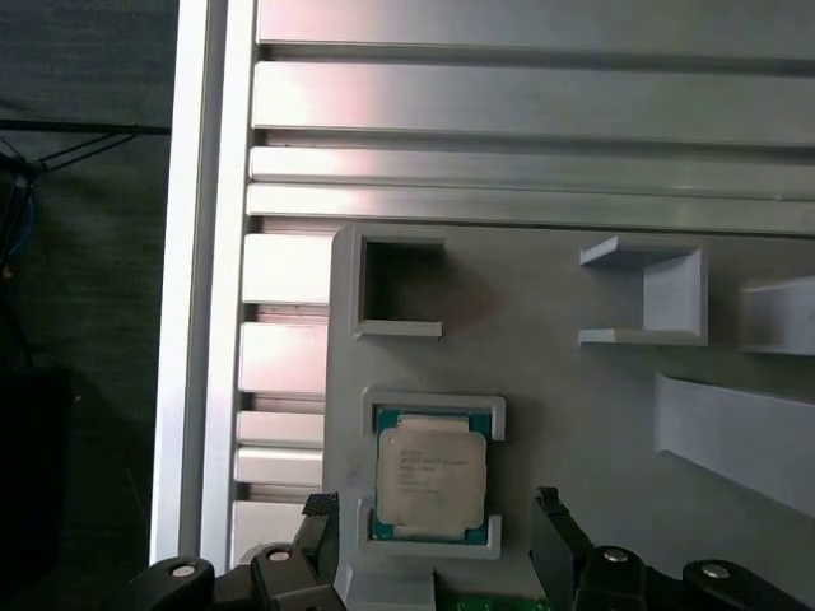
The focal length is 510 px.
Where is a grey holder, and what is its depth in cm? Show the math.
Pixel: (779, 308)
Edges: (777, 283), (777, 353)
Size in the image = 353 − 283 = 70 px
True size ≈ 2.7 cm
Depth = focal length × true size ÷ size in the image = 510 × 2.7 ÷ 70 = 19.7 cm
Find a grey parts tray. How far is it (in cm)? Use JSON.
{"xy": [511, 293], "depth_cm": 21.3}
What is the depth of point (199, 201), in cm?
22.4
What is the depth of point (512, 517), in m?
0.209
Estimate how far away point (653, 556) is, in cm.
20.8
